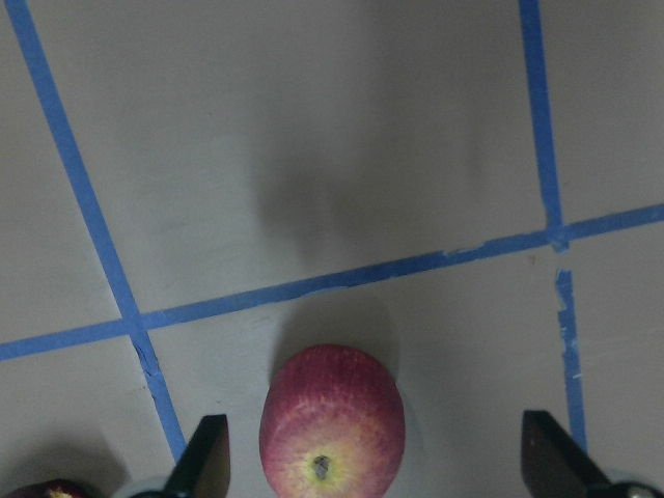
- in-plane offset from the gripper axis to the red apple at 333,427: Left: 1.3 centimeters, down: 3.0 centimeters
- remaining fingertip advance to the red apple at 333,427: 5.6 centimeters
